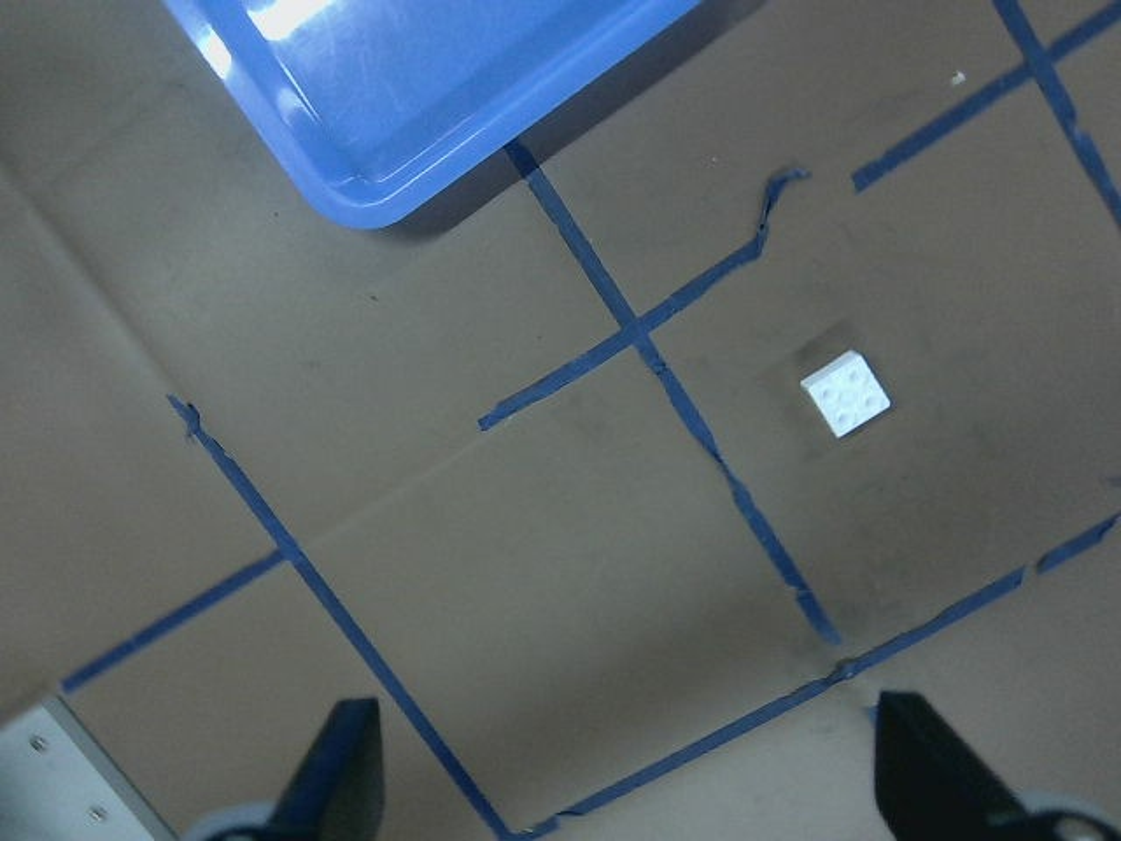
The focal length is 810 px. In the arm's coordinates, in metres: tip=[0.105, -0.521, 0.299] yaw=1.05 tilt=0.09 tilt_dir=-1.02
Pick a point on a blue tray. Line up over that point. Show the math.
Blue tray: at (375, 97)
Spot straight below the gripper: (610, 431)
Offset right in the picture ≈ -0.122 m
Offset up in the picture ≈ 0.181 m
Picture right, in the arm's axes = (cos(yaw), sin(yaw)) = (cos(1.05), sin(1.05)) = (0.498, 0.867)
Picture up, in the arm's axes = (-sin(yaw), cos(yaw)) = (-0.867, 0.498)
Move = offset right × picture right + offset up × picture up = -0.122 × (0.498, 0.867) + 0.181 × (-0.867, 0.498) = (-0.218, -0.016) m
New position = tip + move = (0.105, -0.521) + (-0.218, -0.016) = (-0.113, -0.537) m
Distance to move = √((-0.218)² + (-0.016)²) = 0.219 m
Lined up before the move (within 0.02 m)? 0.219 ≥ 0.02, so no
